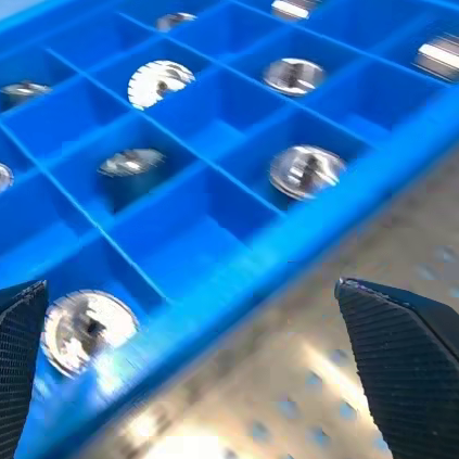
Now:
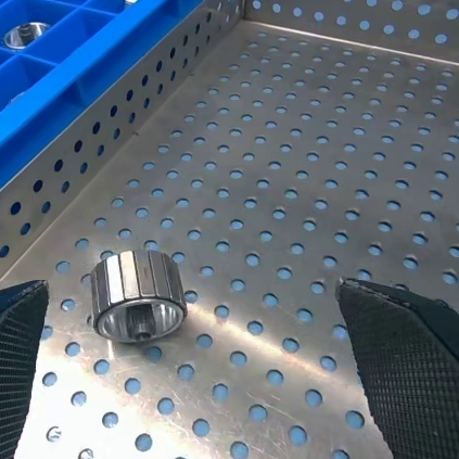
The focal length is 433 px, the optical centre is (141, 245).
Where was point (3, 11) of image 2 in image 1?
[277, 33]
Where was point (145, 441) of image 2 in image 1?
out of view
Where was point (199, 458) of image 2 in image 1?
out of view
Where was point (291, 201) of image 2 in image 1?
out of view
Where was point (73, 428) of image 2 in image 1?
out of view
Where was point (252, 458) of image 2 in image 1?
out of view
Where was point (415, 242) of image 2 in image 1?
out of view
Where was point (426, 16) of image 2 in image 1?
out of view
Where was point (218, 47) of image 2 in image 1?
out of view
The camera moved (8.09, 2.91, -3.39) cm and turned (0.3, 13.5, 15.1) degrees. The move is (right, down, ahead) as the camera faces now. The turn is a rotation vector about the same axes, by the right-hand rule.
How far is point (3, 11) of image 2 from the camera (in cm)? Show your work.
Same point in image 1: (277, 33)
Lens distortion: small
Corrected for the turn = (277, 33) rotated by (-0.3, -13.5, -15.1) degrees = (115, 28)
Shift in x = 115 - 3 = 112 px
Pixels from centre = 115 - 141 = -26 px
Depth = (focal length × move right - pixels from centre × move ahead) / shift = (433 × 8.09 - (-26) × (-3.39)) / 112 = (3502.97 - 88.14) / 112 = 3414.83 / 112 = 30.5 cm
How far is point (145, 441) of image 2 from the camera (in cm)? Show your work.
Same point in image 1: out of view, so can't triangulate
Depth by eye ≈ 17.5 cm
